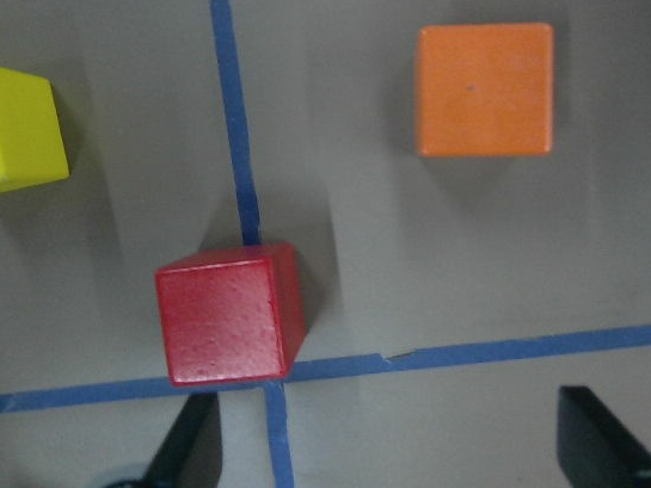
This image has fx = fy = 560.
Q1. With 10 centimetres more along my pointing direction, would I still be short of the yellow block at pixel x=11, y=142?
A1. No

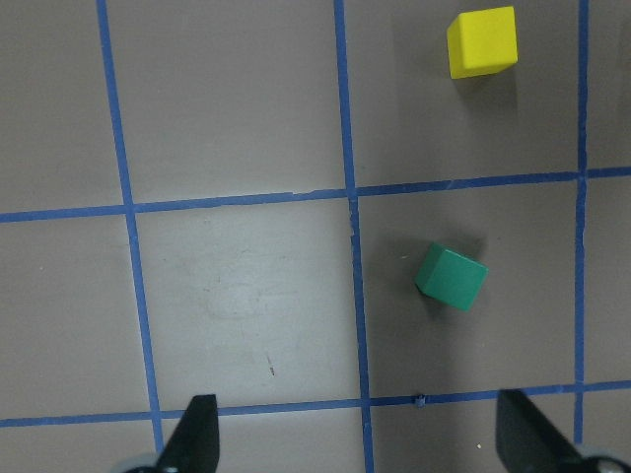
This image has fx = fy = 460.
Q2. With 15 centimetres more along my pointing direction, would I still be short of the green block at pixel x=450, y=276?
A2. Yes

